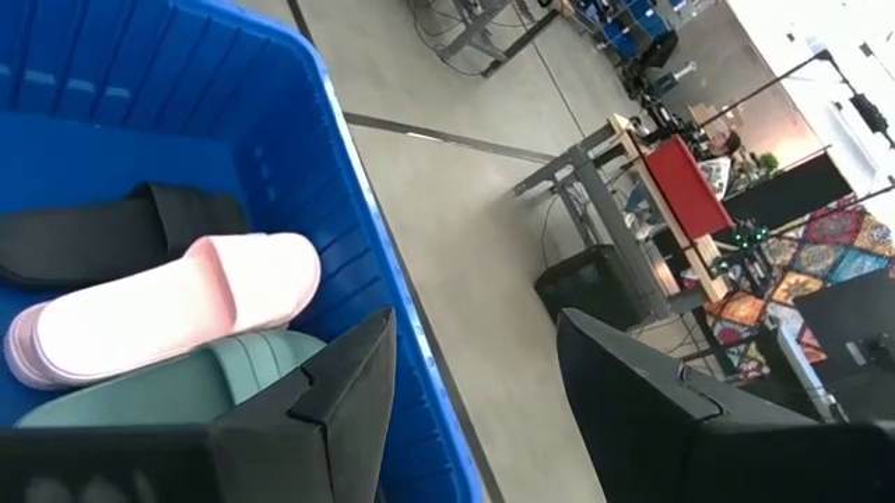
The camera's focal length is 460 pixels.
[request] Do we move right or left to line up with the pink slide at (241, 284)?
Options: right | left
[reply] left
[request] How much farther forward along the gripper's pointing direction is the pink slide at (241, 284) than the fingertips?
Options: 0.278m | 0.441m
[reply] 0.278m
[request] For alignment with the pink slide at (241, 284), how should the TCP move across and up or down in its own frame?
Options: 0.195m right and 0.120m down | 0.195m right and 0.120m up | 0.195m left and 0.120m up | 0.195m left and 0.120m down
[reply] 0.195m left and 0.120m down
